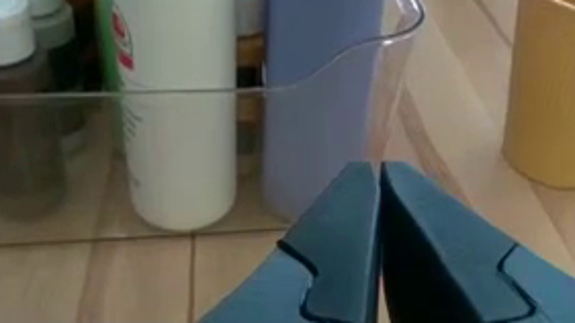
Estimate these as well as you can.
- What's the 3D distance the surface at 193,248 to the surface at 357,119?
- 9.6 centimetres
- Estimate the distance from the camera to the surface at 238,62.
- 29.1 centimetres
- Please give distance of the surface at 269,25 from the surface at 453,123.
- 16.8 centimetres
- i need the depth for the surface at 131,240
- 31.1 centimetres
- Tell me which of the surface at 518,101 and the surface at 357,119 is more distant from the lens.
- The surface at 518,101
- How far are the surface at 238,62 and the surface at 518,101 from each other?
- 14.7 centimetres
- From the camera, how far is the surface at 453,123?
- 39.0 centimetres
